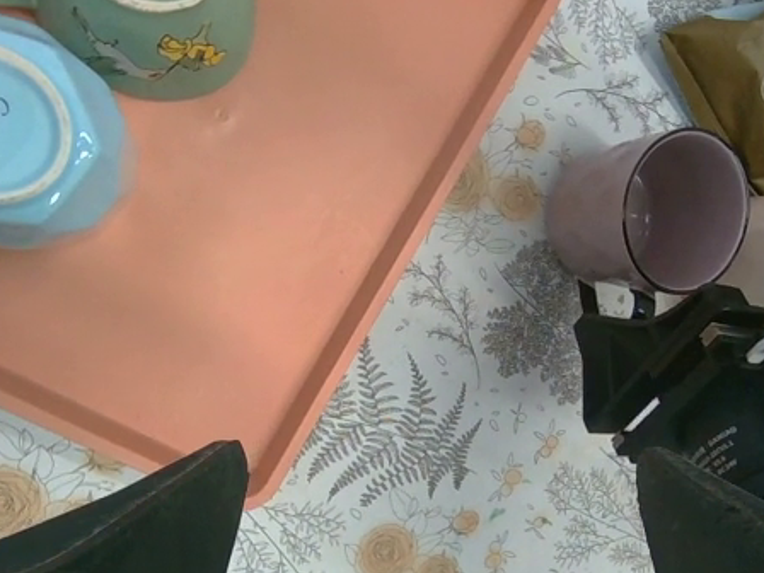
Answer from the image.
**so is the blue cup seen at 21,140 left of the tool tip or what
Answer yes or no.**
Yes

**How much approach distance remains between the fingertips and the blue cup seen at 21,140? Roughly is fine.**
Approx. 0.11 m

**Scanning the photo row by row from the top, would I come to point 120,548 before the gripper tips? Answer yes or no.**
No

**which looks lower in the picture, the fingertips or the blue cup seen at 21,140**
The fingertips

